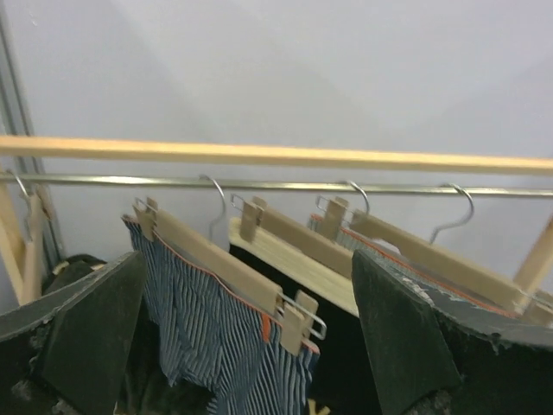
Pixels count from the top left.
Which is further into the scene, the surface at (x=82, y=251) or the surface at (x=428, y=35)?
(A) the surface at (x=82, y=251)
(B) the surface at (x=428, y=35)
Answer: A
At what distance from the camera does the surface at (x=311, y=311) appear?
(A) 12.9 inches
(B) 27.1 inches
(C) 56.9 inches
Answer: A
is the surface at (x=332, y=161) more distant from the lens than the surface at (x=133, y=360)
(A) Yes
(B) No
Answer: B
Compute the norm of the vector from the surface at (x=332, y=161) to the surface at (x=133, y=360).
(A) 18.9 inches
(B) 13.0 inches
Answer: A
What's the camera depth reading for the surface at (x=327, y=364)?
(A) 65.6 inches
(B) 27.7 inches
(C) 18.0 inches
(D) 42.7 inches
Answer: C
Between the surface at (x=466, y=277) and the surface at (x=428, y=35), what's the distance?
(A) 15.8 inches
(B) 24.5 inches
Answer: A
Depth to the surface at (x=466, y=277), please.
(A) 16.3 inches
(B) 10.5 inches
Answer: A
Measure the straight-line distance from the surface at (x=82, y=251) to the surface at (x=311, y=311).
(A) 41.9 inches
(B) 66.4 inches
(C) 105.1 inches
(D) 26.5 inches
Answer: D
